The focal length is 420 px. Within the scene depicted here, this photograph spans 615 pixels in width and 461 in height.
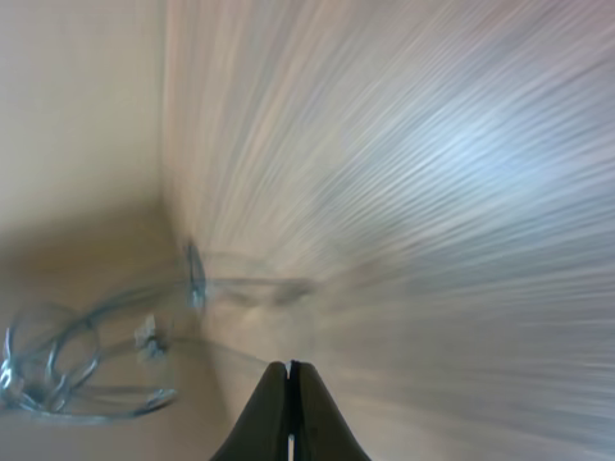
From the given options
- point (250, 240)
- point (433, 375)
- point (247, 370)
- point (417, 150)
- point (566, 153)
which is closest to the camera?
point (566, 153)

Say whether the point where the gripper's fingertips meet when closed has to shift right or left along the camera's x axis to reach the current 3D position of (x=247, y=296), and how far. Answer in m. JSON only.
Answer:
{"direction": "left", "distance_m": 0.071}

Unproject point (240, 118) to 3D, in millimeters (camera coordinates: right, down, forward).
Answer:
(-61, -101, 371)

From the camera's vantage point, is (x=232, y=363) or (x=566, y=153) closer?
(x=566, y=153)

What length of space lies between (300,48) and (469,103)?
0.130 metres

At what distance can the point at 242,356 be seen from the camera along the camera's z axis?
25.27 inches

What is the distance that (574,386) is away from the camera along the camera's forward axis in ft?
0.483

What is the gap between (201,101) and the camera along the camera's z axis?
468 mm

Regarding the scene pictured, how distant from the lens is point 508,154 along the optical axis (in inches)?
5.73

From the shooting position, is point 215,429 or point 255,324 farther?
point 215,429

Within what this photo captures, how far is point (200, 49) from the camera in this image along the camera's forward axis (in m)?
0.422

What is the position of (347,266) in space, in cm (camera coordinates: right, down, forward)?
(2.6, 2.3, 26.9)

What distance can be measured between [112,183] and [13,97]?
0.358 metres

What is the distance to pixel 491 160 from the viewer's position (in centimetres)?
15.3

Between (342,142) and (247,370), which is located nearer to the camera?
(342,142)

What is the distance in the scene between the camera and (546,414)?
0.528ft

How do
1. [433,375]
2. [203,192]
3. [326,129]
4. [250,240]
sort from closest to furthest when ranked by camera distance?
1. [433,375]
2. [326,129]
3. [250,240]
4. [203,192]

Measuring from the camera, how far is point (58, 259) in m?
0.961

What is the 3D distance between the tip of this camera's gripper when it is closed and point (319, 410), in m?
0.027

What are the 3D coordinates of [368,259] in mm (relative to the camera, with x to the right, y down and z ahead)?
(35, 17, 244)

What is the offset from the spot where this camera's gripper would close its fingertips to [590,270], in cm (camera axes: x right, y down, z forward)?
(9.2, -2.2, 3.7)

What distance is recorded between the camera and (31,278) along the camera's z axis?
932 millimetres

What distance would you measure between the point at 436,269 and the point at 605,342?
2.84 inches

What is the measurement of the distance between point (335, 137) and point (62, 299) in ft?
3.074

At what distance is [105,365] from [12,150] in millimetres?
516

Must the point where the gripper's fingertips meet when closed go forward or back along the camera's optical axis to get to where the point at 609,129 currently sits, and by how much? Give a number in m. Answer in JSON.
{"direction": "forward", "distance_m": 0.022}

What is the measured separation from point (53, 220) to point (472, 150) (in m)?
1.052
